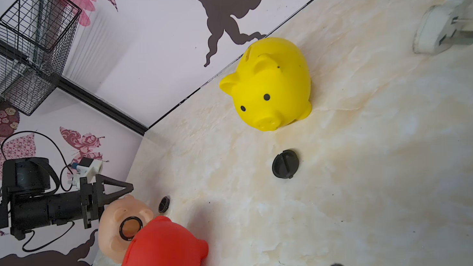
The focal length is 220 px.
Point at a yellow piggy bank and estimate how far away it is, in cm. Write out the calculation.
Location: (268, 86)
Edges: (236, 110), (306, 62)
Size in the image = √((306 - 236)² + (110 - 62)²) = 85 px
Real size ≈ 10.2 cm
Distance from the camera = focal length × real size / size in the image = 220 × 10.2 / 85 = 26.4 cm
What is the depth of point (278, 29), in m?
0.470
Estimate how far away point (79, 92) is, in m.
0.812
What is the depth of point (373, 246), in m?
0.183
